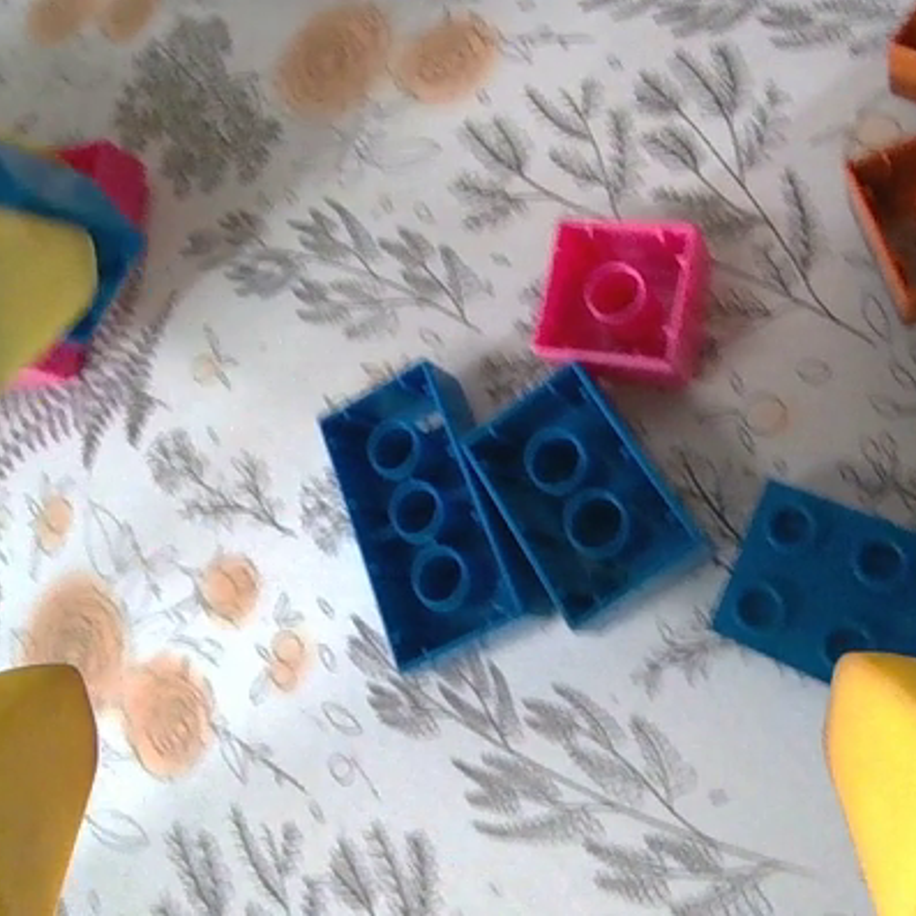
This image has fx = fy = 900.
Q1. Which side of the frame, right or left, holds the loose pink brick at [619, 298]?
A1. Right.

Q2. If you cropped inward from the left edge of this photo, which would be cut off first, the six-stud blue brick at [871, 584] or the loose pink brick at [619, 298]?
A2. The loose pink brick.

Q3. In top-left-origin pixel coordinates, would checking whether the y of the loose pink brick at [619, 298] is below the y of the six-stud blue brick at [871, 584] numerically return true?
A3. Yes.

